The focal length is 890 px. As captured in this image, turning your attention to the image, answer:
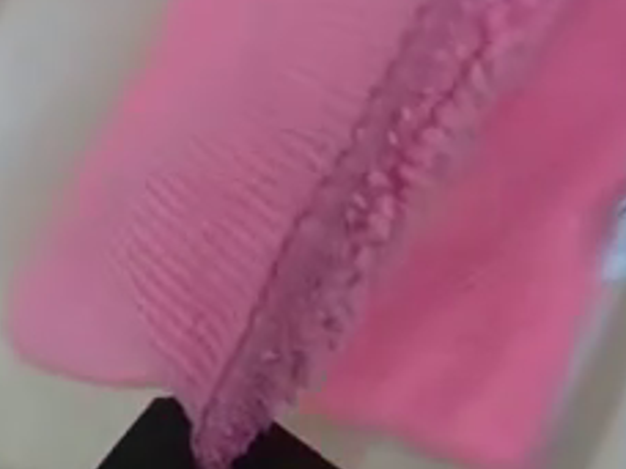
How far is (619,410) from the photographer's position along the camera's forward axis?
25.8 centimetres

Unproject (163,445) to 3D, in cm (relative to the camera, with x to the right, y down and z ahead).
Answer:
(-1.5, 2.1, 8.7)

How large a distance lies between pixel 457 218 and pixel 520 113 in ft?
0.100

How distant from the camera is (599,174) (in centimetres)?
25.2

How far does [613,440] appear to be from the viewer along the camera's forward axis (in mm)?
258

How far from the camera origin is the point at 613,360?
25.7 centimetres

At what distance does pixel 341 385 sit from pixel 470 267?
4.5 centimetres

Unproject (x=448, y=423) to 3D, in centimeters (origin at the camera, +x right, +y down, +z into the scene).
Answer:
(3.5, 5.1, 24.9)

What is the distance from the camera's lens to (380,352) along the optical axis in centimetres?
24.3

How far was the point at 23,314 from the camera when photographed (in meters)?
0.222

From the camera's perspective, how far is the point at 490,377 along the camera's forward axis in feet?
0.820

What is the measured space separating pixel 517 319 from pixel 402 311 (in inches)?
1.21

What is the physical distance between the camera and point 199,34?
22.7 centimetres

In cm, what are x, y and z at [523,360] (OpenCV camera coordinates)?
(5.3, 3.4, 25.2)

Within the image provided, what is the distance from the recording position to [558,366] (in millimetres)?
254
